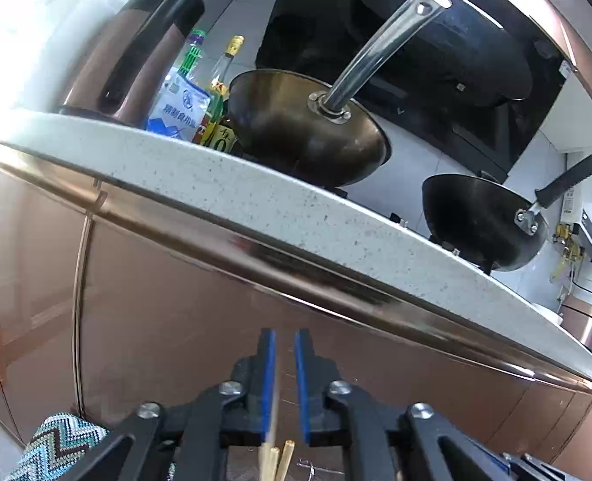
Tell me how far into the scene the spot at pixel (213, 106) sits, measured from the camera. 527 millimetres
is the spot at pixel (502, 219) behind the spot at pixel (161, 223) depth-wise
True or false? true
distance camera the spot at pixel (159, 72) 285 millimetres
